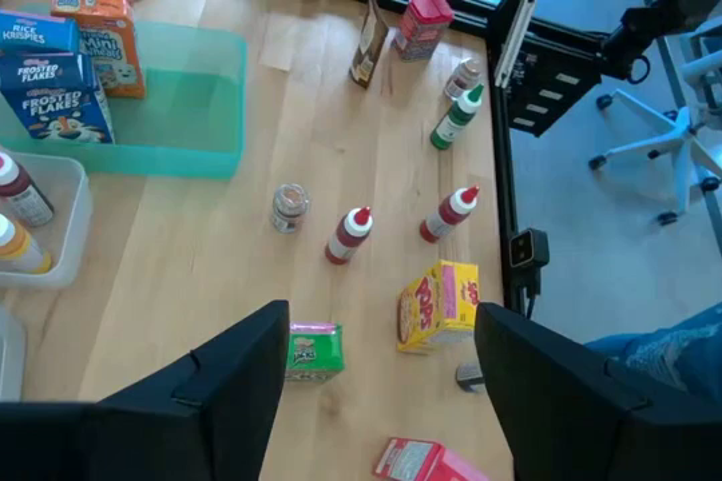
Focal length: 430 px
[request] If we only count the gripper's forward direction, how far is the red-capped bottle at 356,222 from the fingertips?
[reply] 0.335 meters.
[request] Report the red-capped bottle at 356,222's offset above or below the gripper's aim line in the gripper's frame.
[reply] 0.076 meters down.
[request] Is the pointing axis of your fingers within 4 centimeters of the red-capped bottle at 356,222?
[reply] No.
